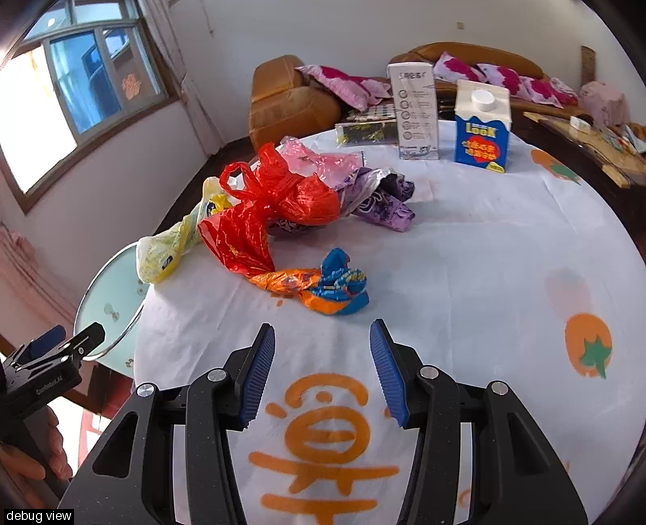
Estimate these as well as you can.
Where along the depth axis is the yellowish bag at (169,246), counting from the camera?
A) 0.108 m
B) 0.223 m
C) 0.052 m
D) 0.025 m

B)

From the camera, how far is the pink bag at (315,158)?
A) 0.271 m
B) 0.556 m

A)

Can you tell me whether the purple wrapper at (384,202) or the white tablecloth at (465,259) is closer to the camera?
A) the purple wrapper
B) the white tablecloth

B)

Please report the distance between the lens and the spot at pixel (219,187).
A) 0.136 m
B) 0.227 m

B)

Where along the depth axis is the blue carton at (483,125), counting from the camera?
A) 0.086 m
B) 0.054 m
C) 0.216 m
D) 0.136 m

C)

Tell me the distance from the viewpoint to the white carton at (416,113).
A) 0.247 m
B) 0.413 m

A)

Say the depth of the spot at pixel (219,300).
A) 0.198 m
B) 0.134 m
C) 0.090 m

A)

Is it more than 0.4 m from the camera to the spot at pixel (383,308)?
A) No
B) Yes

A)

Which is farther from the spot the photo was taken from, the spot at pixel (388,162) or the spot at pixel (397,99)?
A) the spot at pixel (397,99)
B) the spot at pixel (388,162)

B)

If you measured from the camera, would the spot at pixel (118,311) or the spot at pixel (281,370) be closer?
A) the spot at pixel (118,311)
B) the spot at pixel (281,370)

B)

